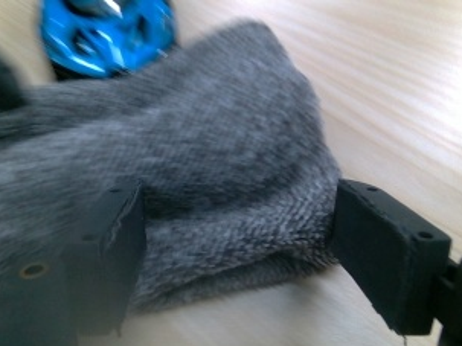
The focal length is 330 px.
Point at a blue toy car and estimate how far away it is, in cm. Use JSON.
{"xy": [105, 35], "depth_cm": 15.8}
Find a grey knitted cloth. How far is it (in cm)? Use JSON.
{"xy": [200, 125], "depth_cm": 11.2}
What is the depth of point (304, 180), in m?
0.111
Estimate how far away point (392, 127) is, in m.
0.155
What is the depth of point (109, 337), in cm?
11.5
